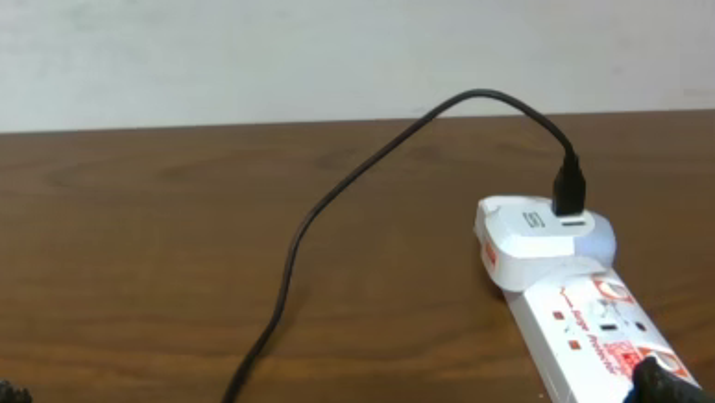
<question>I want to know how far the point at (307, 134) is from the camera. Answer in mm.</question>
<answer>I'd say 592 mm.</answer>
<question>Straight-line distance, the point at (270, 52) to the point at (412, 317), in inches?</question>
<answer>~12.8 in</answer>
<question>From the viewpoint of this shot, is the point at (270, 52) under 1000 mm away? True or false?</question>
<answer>True.</answer>
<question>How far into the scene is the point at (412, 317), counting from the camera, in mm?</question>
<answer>It's roughly 361 mm from the lens.</answer>
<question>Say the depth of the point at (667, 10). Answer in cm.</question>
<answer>Its depth is about 59.2 cm.</answer>
